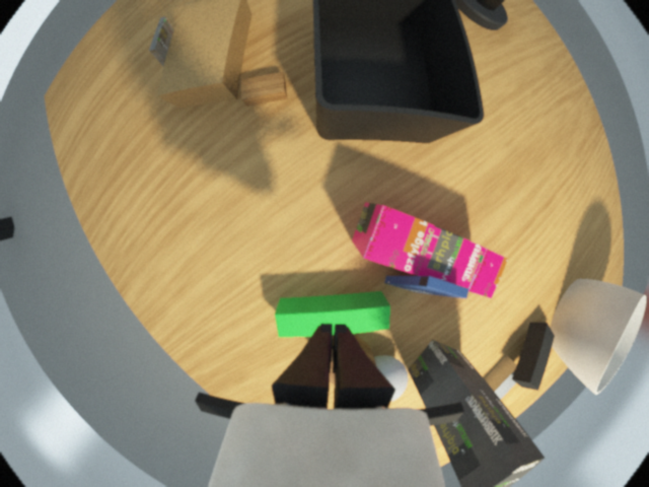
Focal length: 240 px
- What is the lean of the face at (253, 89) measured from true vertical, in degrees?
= 90
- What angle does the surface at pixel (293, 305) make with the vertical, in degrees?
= 0
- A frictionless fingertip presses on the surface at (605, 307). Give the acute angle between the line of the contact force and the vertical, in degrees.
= 86
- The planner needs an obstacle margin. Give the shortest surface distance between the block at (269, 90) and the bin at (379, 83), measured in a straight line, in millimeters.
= 27
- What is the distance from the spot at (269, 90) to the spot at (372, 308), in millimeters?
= 218
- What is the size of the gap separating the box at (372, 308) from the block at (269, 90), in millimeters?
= 197
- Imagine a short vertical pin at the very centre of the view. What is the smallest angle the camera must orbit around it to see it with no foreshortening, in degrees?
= 78
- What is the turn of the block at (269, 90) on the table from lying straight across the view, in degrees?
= 7
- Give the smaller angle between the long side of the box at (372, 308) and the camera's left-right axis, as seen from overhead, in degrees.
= 4
